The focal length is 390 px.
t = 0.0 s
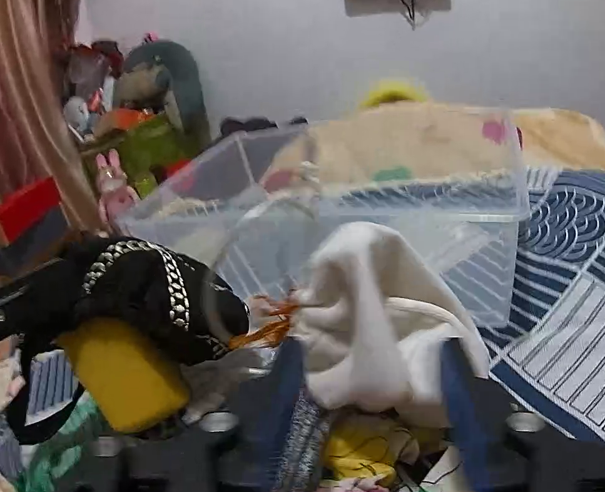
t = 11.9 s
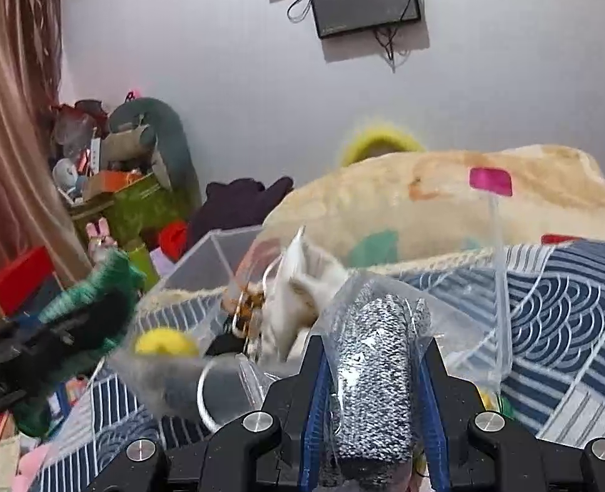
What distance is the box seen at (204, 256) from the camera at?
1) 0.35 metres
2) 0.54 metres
1
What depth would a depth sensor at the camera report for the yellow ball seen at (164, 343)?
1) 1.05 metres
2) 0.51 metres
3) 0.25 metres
3
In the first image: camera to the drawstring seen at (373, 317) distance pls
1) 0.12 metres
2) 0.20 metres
1
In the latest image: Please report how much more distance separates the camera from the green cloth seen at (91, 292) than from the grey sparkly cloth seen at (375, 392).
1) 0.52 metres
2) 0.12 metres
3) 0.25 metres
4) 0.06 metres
4
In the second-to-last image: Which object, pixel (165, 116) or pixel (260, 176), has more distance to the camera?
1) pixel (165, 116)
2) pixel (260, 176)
1
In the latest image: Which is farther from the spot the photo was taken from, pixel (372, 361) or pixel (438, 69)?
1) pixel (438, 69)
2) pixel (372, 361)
1
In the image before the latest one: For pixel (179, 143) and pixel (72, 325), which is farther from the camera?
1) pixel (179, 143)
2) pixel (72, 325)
1
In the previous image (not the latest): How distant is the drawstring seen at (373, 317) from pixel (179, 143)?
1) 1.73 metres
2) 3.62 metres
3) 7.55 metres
1
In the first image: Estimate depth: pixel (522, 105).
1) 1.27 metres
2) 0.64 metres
1
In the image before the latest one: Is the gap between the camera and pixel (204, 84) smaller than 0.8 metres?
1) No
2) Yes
1
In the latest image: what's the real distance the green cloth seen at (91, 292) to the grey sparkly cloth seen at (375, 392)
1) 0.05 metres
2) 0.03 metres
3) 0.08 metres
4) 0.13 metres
4
